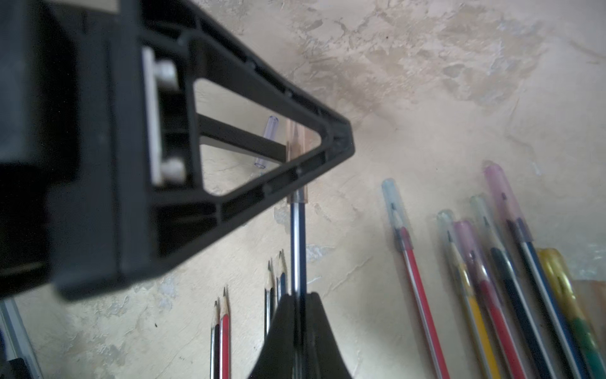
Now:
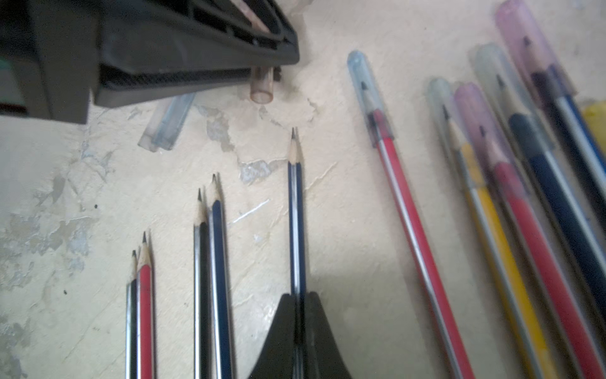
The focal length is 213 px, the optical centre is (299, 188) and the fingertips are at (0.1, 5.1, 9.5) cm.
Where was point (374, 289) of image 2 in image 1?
[397, 354]
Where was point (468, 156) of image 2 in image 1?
[463, 272]
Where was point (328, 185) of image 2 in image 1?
[365, 272]
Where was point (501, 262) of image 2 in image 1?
[483, 349]
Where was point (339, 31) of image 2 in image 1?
[375, 158]
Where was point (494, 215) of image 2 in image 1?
[479, 316]
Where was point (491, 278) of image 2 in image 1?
[477, 357]
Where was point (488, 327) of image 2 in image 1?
out of view
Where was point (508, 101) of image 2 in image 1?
[490, 237]
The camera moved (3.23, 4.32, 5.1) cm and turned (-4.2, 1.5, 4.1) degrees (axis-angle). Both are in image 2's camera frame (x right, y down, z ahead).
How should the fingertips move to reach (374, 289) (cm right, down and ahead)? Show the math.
Same point in image 1: (397, 354)
Lens distortion: small, but non-square pixels can throw off triangulation
Depth by eye ≈ 9.3 cm
Right of the camera ≈ 3.3 cm
Down from the camera ≈ 4.1 cm
Offset = (right, down, depth) - fingertips = (3.3, 4.1, 9.3) - (0.1, 5.1, 9.5) = (3.2, -1.0, -0.2) cm
If I closed now, would that point be between the fingertips? maybe
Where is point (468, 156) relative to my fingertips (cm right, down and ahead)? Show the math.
Same point in image 1: (463, 272)
Lens distortion: small, but non-square pixels can throw off triangulation
Depth by eye ≈ 8.7 cm
Right of the camera = (x - centre x) · depth / focal length = (468 - 299) · 8.7 / 213 = 6.9 cm
Down from the camera = (y - centre y) · depth / focal length = (156 - 188) · 8.7 / 213 = -1.3 cm
Offset = (right, down, depth) - fingertips = (6.9, -1.3, 8.7) - (0.1, 5.1, 9.5) = (6.8, -6.4, -0.8) cm
If I closed now, would that point be between the fingertips? no
